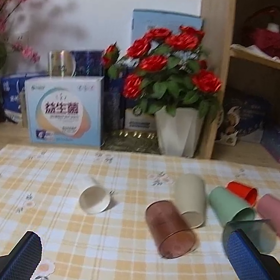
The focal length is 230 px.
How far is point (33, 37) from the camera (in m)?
0.873
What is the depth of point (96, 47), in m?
0.892
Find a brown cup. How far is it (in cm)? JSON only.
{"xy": [170, 229], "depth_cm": 35.5}
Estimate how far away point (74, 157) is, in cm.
67.4
